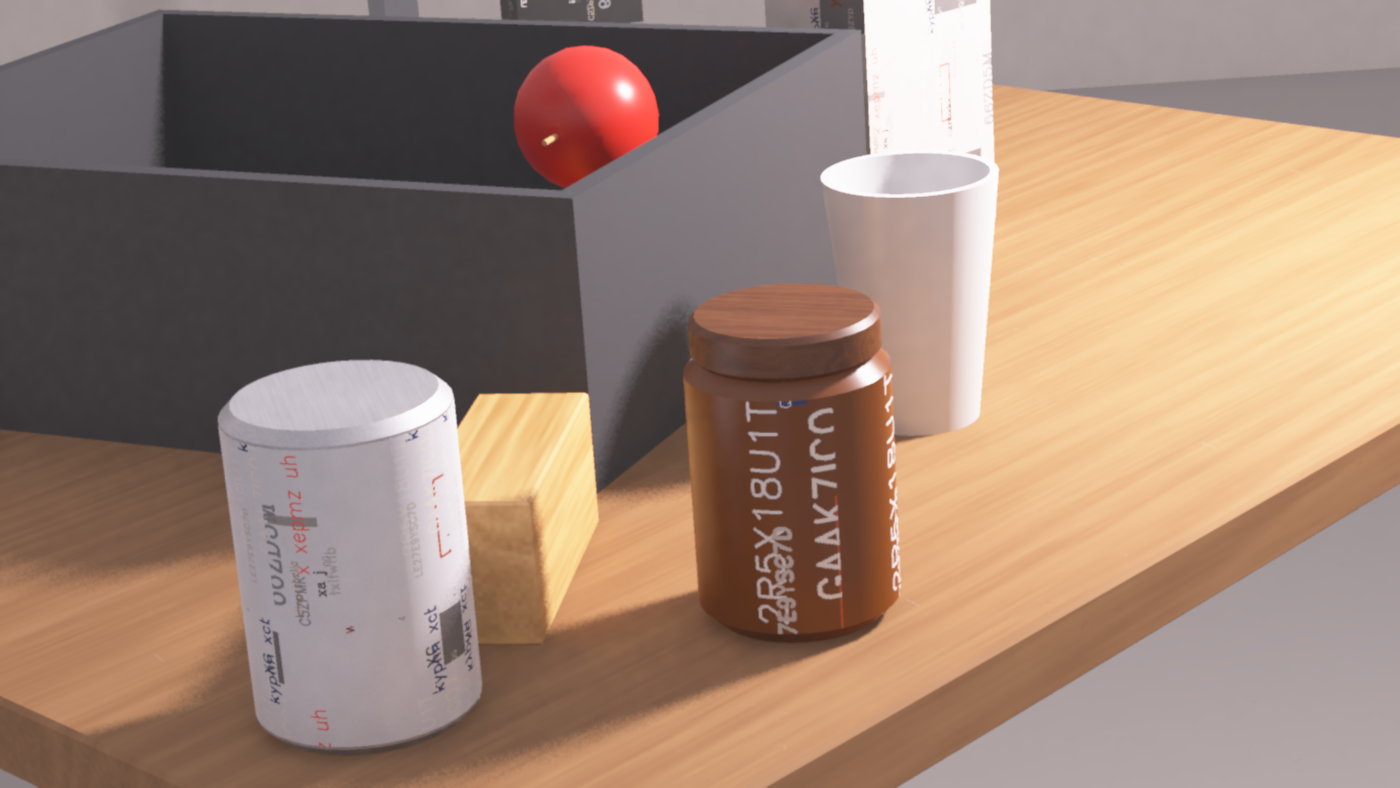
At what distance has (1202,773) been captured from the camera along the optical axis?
2.311 meters

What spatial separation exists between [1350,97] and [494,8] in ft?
4.757

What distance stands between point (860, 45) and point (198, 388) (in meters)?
0.360

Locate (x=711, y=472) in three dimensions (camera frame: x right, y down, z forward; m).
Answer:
(0.004, 0.026, 0.907)

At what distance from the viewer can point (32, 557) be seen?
1.038 metres

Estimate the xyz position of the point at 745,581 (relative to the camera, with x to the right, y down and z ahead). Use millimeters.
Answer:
(15, 63, 911)

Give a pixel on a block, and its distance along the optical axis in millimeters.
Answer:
[525, 508], 913 millimeters

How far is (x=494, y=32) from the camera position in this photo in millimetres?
1350

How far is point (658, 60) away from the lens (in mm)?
1317

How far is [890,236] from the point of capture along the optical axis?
106.6 cm

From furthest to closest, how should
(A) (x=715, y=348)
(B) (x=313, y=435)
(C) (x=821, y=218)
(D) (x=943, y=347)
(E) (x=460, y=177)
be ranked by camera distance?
(E) (x=460, y=177) > (C) (x=821, y=218) > (D) (x=943, y=347) > (A) (x=715, y=348) > (B) (x=313, y=435)

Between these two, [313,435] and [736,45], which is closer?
[313,435]

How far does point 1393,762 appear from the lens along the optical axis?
2.308 m

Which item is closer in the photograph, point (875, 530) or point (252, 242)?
point (875, 530)

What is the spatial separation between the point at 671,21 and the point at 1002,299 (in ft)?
11.311

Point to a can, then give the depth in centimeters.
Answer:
[352, 555], 83.4 centimeters

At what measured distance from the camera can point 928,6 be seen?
4.347 feet

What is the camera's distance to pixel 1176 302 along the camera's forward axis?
1244mm

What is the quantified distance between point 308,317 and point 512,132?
29.7 cm
